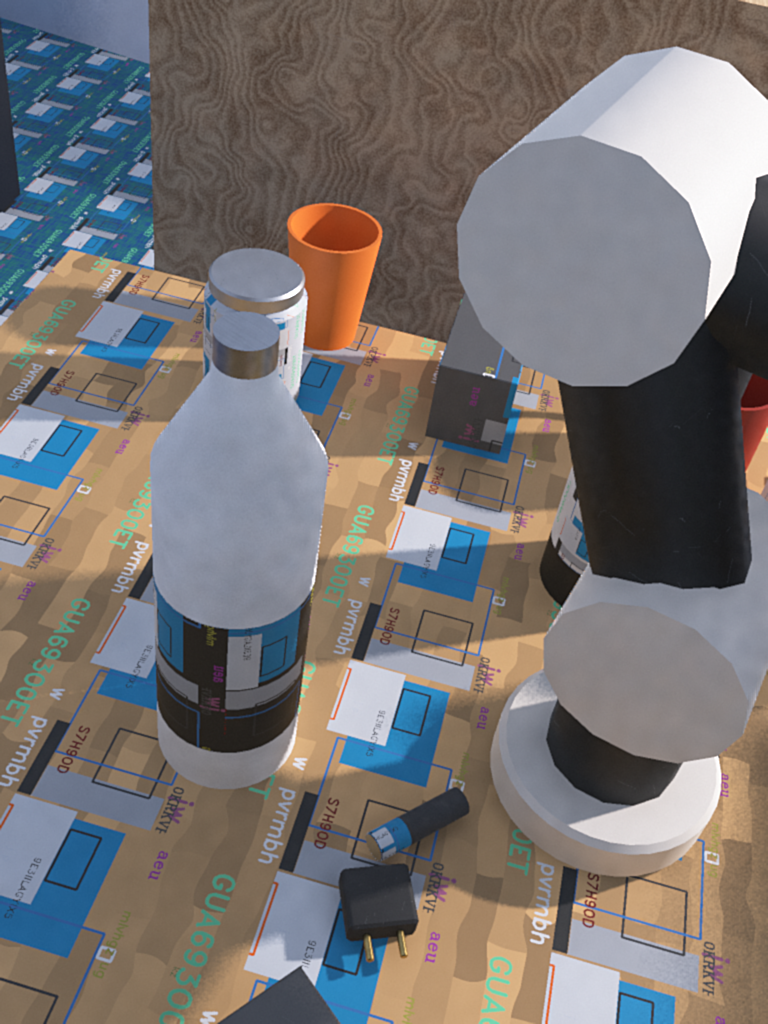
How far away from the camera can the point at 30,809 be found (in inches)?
25.57

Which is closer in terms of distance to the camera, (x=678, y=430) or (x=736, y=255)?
(x=736, y=255)

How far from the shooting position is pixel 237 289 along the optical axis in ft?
2.790

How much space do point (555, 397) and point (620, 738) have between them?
471 millimetres

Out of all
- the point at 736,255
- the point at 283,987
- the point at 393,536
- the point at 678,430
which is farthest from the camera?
the point at 393,536

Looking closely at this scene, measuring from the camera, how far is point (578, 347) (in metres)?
0.464

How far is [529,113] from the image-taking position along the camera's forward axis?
111.6cm

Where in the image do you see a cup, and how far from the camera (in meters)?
(333, 270), 0.940 meters

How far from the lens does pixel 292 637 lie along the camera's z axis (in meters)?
0.599

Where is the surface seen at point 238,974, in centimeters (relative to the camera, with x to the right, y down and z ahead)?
(-7.9, 25.1, 59.6)

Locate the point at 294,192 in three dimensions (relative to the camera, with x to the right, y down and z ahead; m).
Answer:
(-0.101, -0.361, 1.239)

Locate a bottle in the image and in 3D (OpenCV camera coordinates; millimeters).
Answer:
(234, 562), at (-73, 25, 533)

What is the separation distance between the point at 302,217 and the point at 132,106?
2.479 metres

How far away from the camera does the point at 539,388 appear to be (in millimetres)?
1012

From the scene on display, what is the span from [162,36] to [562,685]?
883 mm

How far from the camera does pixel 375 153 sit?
118.5 centimetres

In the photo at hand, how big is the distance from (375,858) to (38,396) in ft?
1.609

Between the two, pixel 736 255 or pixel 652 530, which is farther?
pixel 652 530

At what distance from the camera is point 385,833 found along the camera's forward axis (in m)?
0.647
